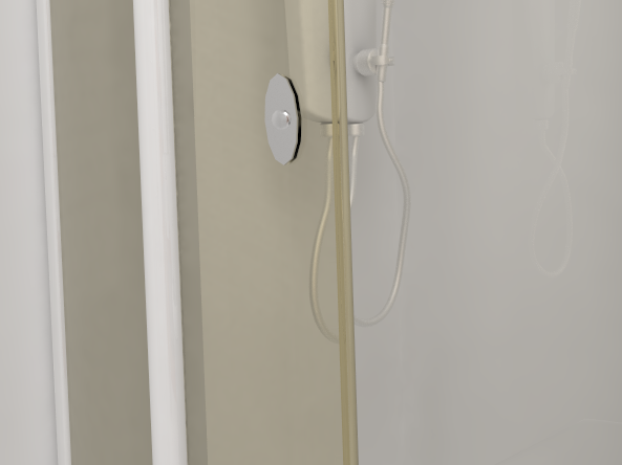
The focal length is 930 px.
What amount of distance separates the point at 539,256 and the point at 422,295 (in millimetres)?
315

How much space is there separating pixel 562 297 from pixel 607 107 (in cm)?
38

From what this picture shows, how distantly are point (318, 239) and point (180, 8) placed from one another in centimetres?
34

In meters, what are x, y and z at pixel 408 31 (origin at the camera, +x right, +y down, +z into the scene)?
(0.21, -0.44, 2.00)

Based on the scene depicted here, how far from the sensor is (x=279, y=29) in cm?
111

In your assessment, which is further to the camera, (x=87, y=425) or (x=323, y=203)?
(x=87, y=425)

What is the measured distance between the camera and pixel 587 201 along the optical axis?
1747 millimetres

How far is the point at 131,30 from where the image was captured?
48.3 inches

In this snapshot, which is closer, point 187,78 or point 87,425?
point 187,78

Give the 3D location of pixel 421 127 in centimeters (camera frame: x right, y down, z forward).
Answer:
(24, -23, 201)

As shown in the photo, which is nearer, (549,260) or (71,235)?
(71,235)

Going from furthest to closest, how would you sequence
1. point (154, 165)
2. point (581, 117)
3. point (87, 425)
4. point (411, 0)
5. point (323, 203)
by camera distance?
point (411, 0)
point (581, 117)
point (87, 425)
point (154, 165)
point (323, 203)

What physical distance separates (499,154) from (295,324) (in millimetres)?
873

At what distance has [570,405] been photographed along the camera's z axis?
1.82 meters

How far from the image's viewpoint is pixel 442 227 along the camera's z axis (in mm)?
1994

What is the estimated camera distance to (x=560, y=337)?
182 centimetres

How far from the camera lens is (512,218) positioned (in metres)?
1.87

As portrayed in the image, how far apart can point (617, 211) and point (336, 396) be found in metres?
0.82

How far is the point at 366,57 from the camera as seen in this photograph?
1635mm

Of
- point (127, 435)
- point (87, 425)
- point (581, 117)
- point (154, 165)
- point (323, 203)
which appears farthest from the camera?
point (581, 117)

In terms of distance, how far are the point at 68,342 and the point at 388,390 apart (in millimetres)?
858

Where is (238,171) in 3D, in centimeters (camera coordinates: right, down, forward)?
(-9, -8, 115)

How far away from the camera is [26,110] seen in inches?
57.3
